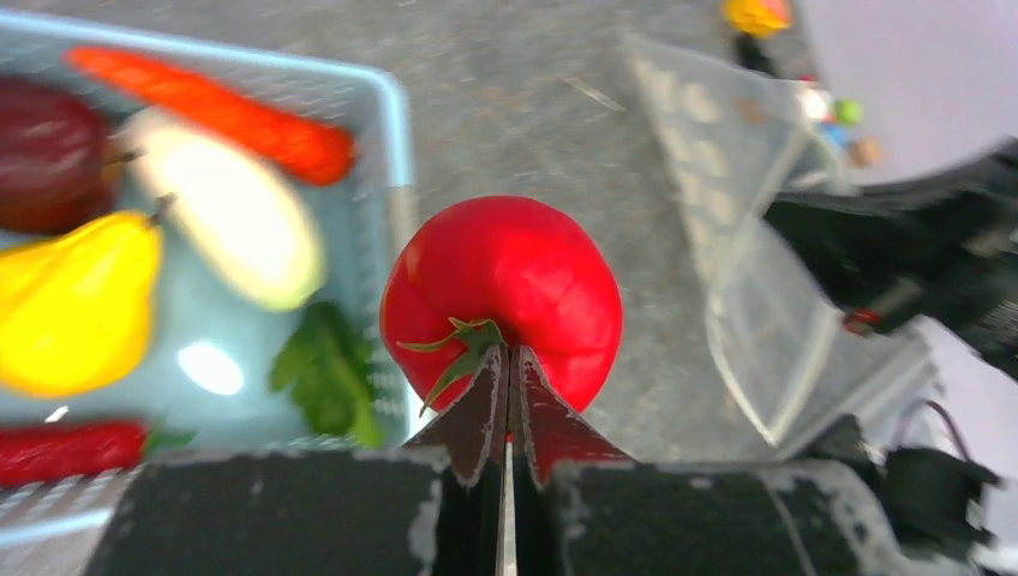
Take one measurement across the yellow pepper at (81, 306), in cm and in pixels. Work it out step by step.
True size ~ 7.5 cm
Edges: (81, 227), (81, 392)
Apparent size = 392 - 227 = 165 px
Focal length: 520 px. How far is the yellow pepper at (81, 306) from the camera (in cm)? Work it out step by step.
Depth = focal length * true size / apparent size = 520 * 7.5 / 165 = 23.6 cm
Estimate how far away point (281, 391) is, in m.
0.31
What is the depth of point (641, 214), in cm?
47.3
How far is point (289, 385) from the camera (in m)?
0.31
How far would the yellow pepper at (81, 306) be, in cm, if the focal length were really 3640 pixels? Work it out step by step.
Depth = focal length * true size / apparent size = 3640 * 7.5 / 165 = 165.5 cm
